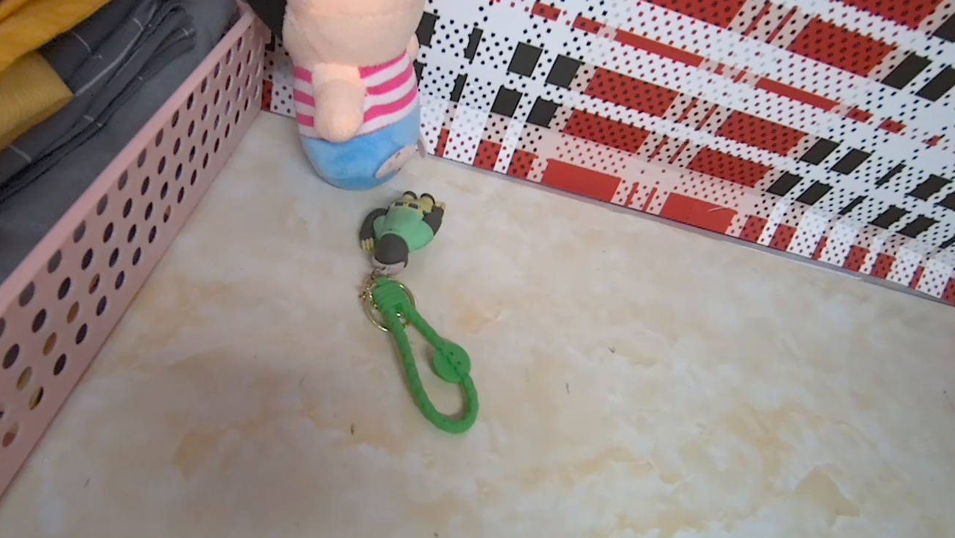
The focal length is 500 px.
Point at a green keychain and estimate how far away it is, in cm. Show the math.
Position in the image: (396, 231)
Endpoints: (393, 203), (433, 424)
Apparent size = sqrt((433 - 393)**2 + (424 - 203)**2) = 225 px
Actual size ~ 12.8 cm
Depth = focal length * actual size / apparent size = 500 * 12.8 / 225 = 28.4 cm
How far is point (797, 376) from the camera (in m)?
0.351
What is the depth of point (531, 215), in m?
0.374
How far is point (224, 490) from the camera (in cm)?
21.5
